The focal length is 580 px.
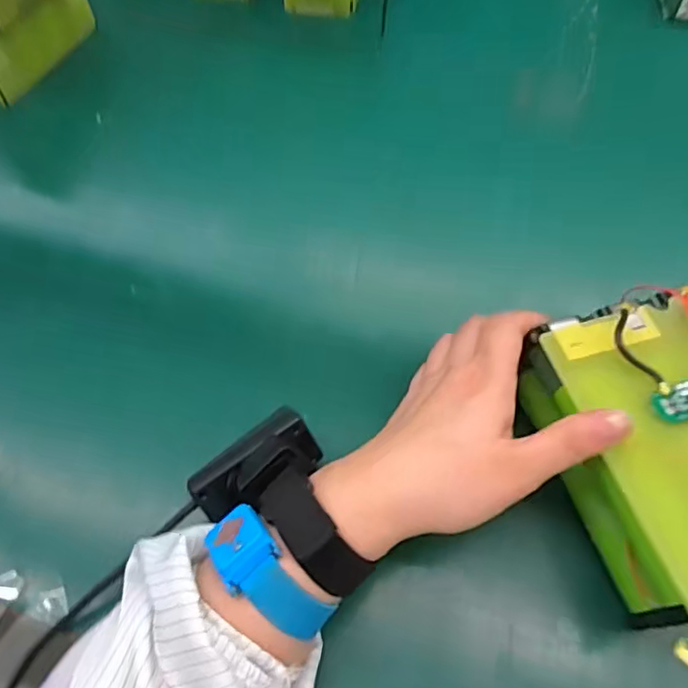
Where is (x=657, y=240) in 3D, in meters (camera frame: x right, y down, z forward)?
(0.232, -0.080, 0.453)

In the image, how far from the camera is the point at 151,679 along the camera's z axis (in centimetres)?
24.6

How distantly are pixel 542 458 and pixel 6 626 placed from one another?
29.1cm

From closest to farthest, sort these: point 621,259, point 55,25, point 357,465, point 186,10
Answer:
1. point 357,465
2. point 621,259
3. point 55,25
4. point 186,10

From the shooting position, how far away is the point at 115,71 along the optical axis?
53.2cm

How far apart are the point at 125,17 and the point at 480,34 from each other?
371mm

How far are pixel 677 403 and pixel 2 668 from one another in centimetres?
36.7

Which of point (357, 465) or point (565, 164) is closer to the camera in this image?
point (357, 465)

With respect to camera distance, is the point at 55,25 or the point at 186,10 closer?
the point at 55,25

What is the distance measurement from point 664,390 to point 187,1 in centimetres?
58.8

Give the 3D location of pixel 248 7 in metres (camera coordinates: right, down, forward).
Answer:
(-0.102, -0.359, 0.583)

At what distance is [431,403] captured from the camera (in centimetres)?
30.5

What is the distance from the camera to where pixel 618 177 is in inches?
18.22

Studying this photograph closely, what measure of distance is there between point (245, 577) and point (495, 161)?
0.371 metres

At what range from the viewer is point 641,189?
459 millimetres

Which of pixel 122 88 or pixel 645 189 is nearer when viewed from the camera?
pixel 645 189

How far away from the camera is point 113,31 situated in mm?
570

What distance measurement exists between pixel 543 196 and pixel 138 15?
461mm

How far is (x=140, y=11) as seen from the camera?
584 millimetres

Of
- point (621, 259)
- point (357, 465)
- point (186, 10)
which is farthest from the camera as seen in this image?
point (186, 10)

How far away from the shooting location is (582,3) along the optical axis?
562 millimetres

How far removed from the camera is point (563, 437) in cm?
28.1

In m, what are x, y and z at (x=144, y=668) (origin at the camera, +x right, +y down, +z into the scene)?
(-0.084, 0.133, 0.246)
